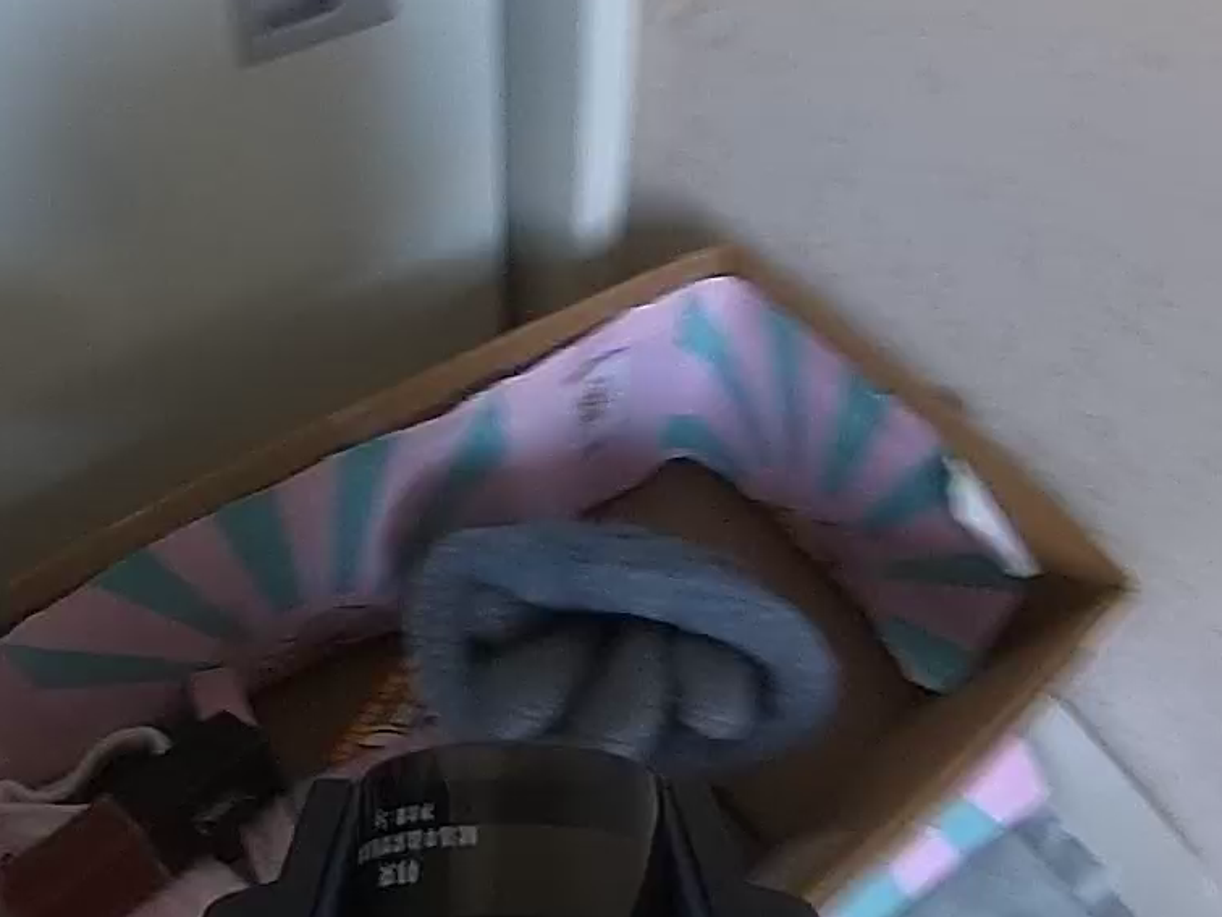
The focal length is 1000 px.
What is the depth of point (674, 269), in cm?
29.9
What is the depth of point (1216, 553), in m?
0.21
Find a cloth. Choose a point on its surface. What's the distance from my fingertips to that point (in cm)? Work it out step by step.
Where the fingertips would meet: pixel (497, 814), depth ~ 12.9 cm
Cloth: pixel (603, 634), depth ~ 24.2 cm
Ahead = object depth - fingertip depth = 24.2 - 12.9 = 11.3 cm
Right of the fingertips ~ 2.7 cm
Down from the fingertips ~ -1.3 cm
Total distance = sqrt(ahead**2 + right**2 + down**2) = sqrt(11.3**2 + 2.7**2 + (-1.3)**2) = 11.7 cm
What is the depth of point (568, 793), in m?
0.10
